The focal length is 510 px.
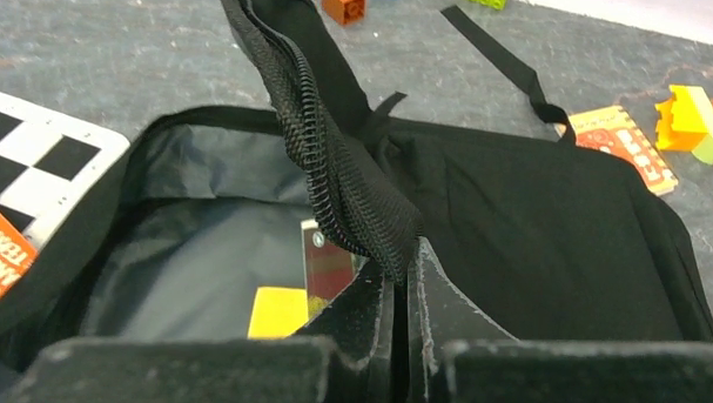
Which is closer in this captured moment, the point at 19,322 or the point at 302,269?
the point at 19,322

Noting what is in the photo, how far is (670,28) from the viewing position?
0.601 m

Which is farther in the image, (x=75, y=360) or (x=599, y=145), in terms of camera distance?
(x=599, y=145)

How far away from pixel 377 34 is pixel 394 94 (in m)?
0.099

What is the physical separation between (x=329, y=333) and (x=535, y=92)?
19.19 inches

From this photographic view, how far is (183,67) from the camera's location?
1.666ft

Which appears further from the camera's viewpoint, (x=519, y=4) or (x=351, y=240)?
(x=519, y=4)

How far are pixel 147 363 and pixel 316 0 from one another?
0.597m

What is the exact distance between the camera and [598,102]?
20.46 inches

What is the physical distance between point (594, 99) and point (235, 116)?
382 millimetres

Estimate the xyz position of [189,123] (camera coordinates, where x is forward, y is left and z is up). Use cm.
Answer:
(34.8, 10.9, 5.2)

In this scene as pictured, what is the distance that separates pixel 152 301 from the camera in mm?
353

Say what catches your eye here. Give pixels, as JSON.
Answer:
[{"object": "student bag", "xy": [536, 226]}]

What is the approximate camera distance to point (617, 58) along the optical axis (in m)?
0.564

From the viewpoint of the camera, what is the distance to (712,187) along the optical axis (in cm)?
46.4

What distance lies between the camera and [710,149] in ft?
1.545

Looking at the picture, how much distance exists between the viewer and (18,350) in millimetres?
303

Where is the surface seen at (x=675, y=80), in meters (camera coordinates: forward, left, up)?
(0.548, -0.370, 0.140)
